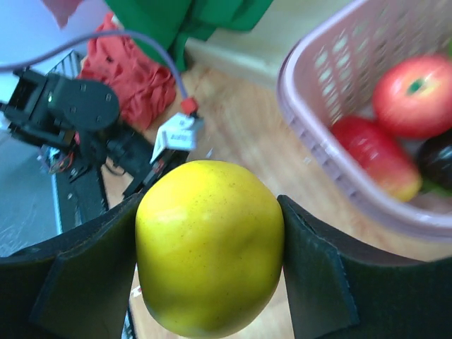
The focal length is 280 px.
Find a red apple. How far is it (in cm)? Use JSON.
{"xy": [412, 99], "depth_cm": 24.4}
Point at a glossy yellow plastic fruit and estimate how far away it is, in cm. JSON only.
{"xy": [210, 222], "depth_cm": 9.9}
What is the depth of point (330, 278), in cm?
7.8
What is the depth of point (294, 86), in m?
0.23
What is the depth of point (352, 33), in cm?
25.3
